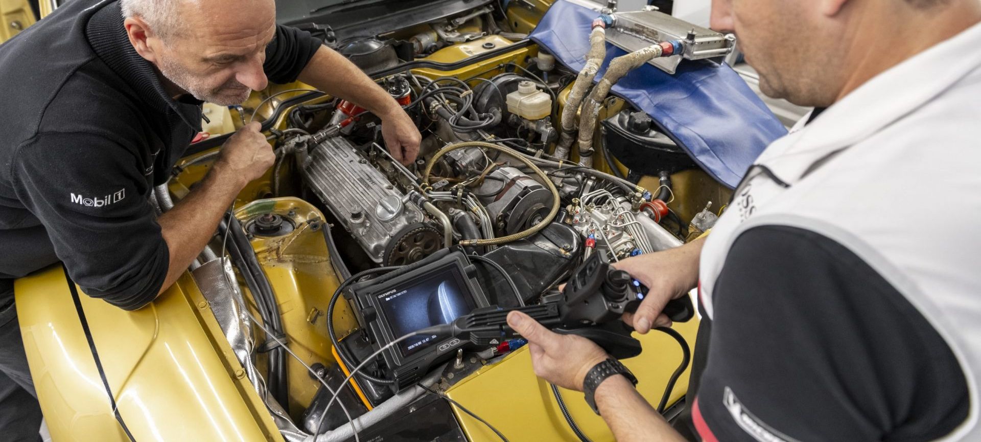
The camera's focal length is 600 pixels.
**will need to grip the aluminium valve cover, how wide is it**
It measures about 138mm.

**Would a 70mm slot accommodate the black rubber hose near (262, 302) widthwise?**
yes

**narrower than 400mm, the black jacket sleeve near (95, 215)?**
yes

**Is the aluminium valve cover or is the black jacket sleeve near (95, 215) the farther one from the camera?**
The aluminium valve cover is more distant.

